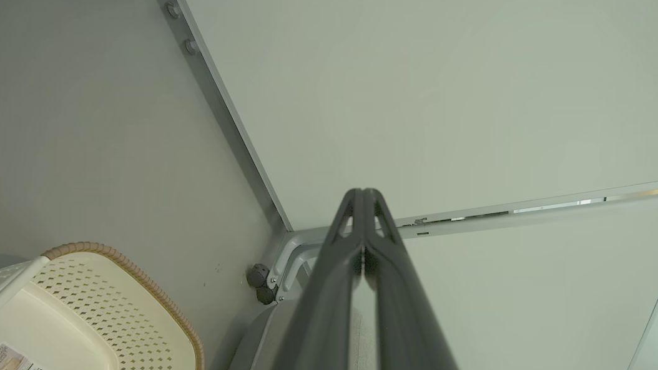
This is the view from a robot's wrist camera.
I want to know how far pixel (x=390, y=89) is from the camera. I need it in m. ~0.694 m.
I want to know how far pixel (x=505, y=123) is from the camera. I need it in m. ~0.685 m.
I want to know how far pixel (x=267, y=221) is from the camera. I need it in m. ~1.002 m.
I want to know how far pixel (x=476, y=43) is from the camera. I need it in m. ~0.607 m.
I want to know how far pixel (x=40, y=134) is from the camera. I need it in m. ~0.458 m.
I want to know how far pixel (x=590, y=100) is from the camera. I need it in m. ~0.619 m.
